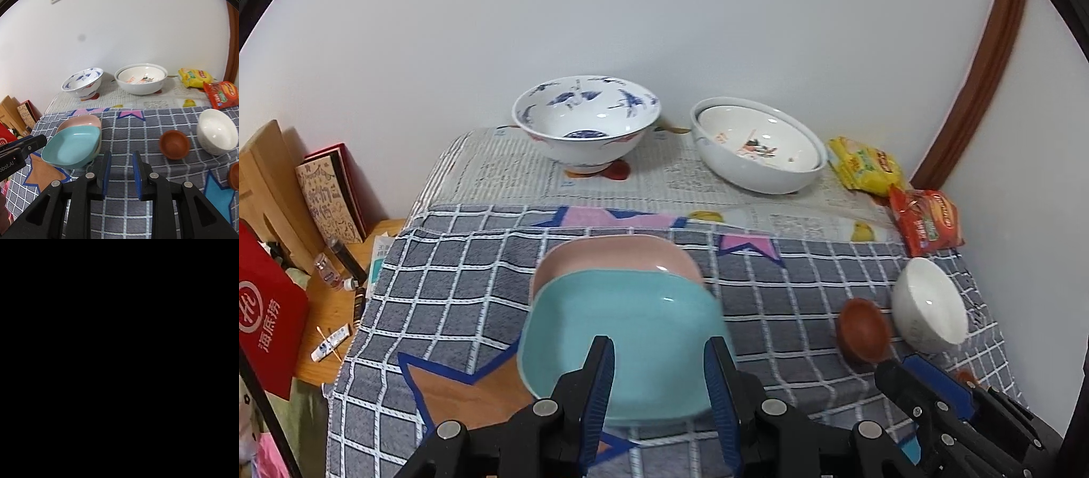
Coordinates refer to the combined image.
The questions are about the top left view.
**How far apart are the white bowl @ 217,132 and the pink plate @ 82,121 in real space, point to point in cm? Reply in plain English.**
Measured point to point, the white bowl @ 217,132 and the pink plate @ 82,121 are 38.1 cm apart.

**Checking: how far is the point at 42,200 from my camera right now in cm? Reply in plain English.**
The camera depth at the point at 42,200 is 4.3 cm.

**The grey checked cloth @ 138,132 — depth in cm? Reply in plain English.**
The grey checked cloth @ 138,132 appears at a camera distance of 29.0 cm.

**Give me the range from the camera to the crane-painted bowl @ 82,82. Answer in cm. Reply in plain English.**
Seen from the camera, the crane-painted bowl @ 82,82 lies at a depth of 49.5 cm.

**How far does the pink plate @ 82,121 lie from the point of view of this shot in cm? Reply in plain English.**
The pink plate @ 82,121 is at a depth of 32.3 cm.

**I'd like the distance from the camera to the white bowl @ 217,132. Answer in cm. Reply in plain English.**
The white bowl @ 217,132 has a depth from the camera of 21.3 cm.

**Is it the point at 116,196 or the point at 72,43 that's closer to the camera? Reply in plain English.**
In the comparison between the point at 116,196 and the point at 72,43, the closer to the camera is the point at 116,196.

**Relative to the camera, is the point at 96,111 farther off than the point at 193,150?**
yes

